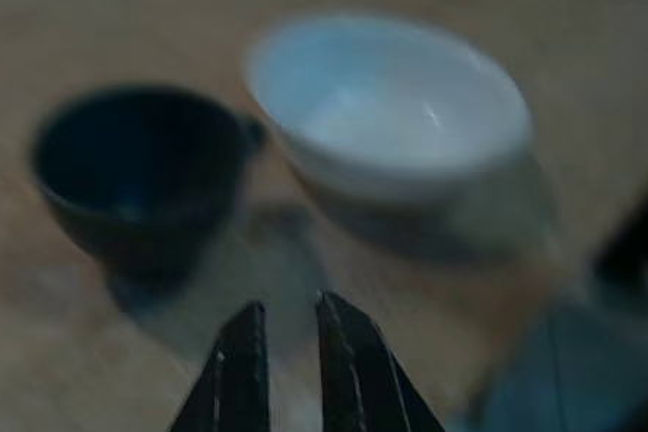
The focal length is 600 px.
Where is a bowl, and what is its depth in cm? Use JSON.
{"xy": [391, 111], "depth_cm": 37.5}
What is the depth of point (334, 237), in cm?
32.3
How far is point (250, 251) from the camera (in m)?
0.31
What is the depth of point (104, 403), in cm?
24.1
